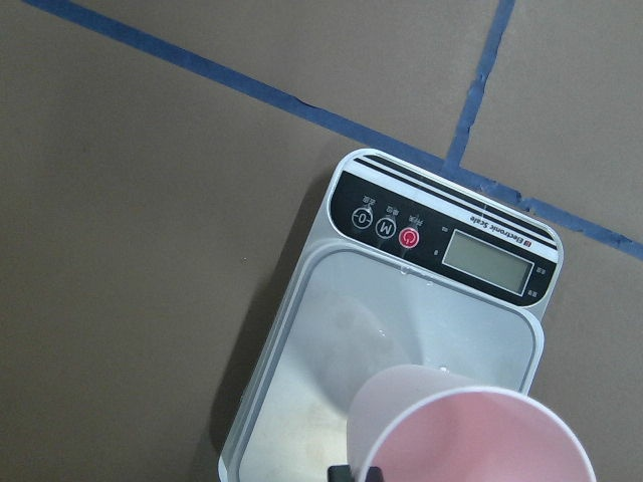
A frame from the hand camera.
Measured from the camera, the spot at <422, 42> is 28.2 cm away.
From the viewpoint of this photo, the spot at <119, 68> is 25.6 cm away.
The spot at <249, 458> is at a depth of 24.2 cm.
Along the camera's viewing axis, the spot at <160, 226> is 26.2 cm out.
